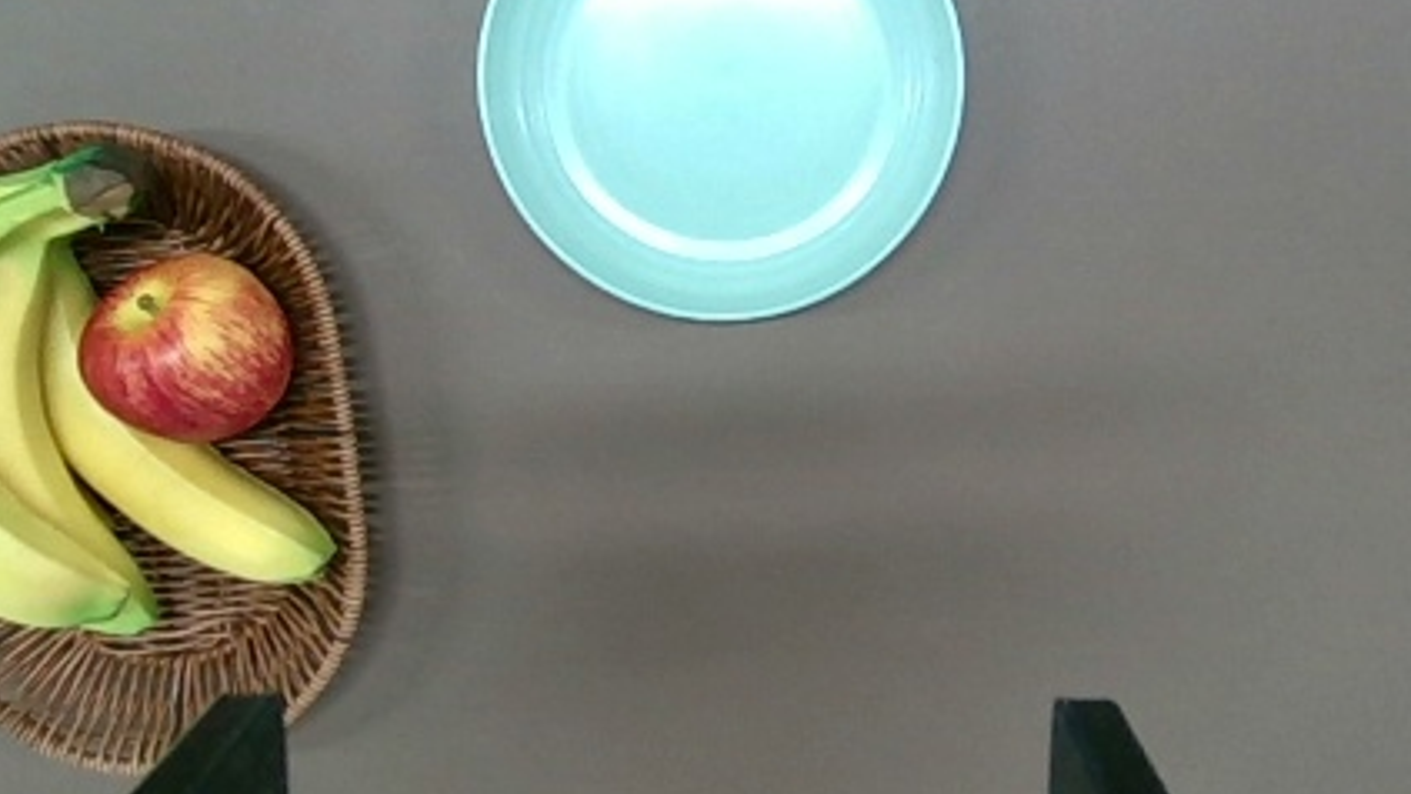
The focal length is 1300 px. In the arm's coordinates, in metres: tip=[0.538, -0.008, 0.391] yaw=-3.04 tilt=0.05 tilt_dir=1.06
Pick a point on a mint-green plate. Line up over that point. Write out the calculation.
Mint-green plate: pixel (718, 55)
Spot straight below the gripper: (754, 272)
Gap right in the picture ≈ -0.013 m
Gap up in the picture ≈ 0.091 m
Picture right, in the arm's axes = (cos(yaw), sin(yaw)) = (cos(-3.04), sin(-3.04)) = (-0.995, -0.101)
Picture up, in the arm's axes = (-sin(yaw), cos(yaw)) = (0.101, -0.995)
Move = gap right · picture right + gap up · picture up = -0.013 · (-0.995, -0.101) + 0.091 · (0.101, -0.995) = (0.022, -0.089) m
Goal = tip + move = (0.538, -0.008) + (0.022, -0.089) = (0.560, -0.097) m
Distance to move = √(0.022² + (-0.089)²) = 0.092 m
Lined up to begin with (within 0.02 m)? 0.092 ≥ 0.02, so no
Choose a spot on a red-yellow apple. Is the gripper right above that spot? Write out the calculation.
Red-yellow apple: pixel (185, 355)
Spot straight below the gripper: (754, 272)
Gap right in the picture ≈ -0.218 m
Gap up in the picture ≈ -0.020 m
Picture right, in the arm's axes = (cos(yaw), sin(yaw)) = (cos(-3.04), sin(-3.04)) = (-0.995, -0.101)
Picture up, in the arm's axes = (-sin(yaw), cos(yaw)) = (0.101, -0.995)
Move = gap right · picture right + gap up · picture up = -0.218 · (-0.995, -0.101) + (-0.020) · (0.101, -0.995) = (0.215, 0.042) m
Goal = tip + move = (0.538, -0.008) + (0.215, 0.042) = (0.753, 0.034) m
Distance to move = √(0.215² + 0.042²) = 0.219 m
Lined up (within 0.02 m)? 0.219 ≥ 0.02, so no
